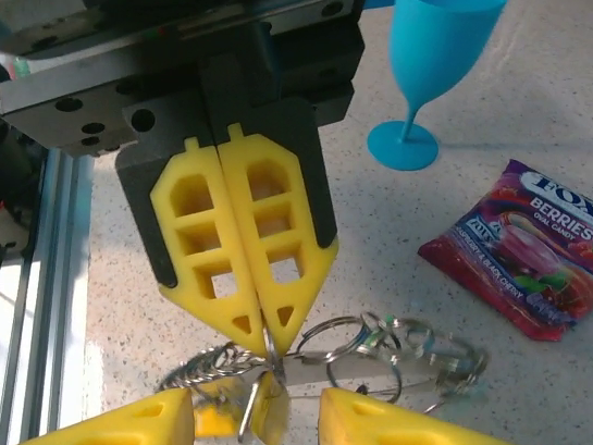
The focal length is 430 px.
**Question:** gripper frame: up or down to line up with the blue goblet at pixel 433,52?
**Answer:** To aim directly at the blue goblet at pixel 433,52, the end effector must shift, in its own frame, up.

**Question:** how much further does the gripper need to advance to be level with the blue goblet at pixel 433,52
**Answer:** Measured along the approach axis, the fingertips are short of the blue goblet at pixel 433,52 by 29.9 cm.

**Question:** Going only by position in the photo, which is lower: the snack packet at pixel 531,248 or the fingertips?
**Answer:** The fingertips are lower in the photo.

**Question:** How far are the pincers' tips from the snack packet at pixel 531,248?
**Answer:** From the end effector fingertips to the snack packet at pixel 531,248 it is 34.9 cm.

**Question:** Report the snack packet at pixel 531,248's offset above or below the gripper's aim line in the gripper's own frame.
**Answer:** The up/down move of the end effector in its own frame that lines it up with the snack packet at pixel 531,248 is 8.0 cm down.

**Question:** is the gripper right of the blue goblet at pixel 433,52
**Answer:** No.

